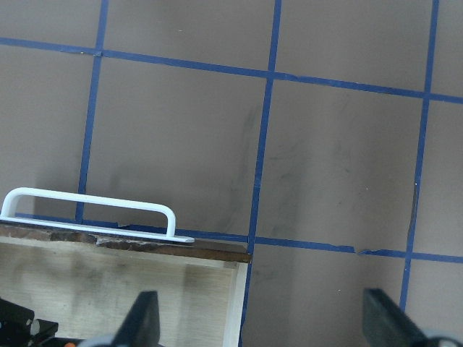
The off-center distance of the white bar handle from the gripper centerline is 23.0 cm to the left.
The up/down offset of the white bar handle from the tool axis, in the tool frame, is 1.5 cm up.
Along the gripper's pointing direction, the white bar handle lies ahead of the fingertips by 16.8 cm.
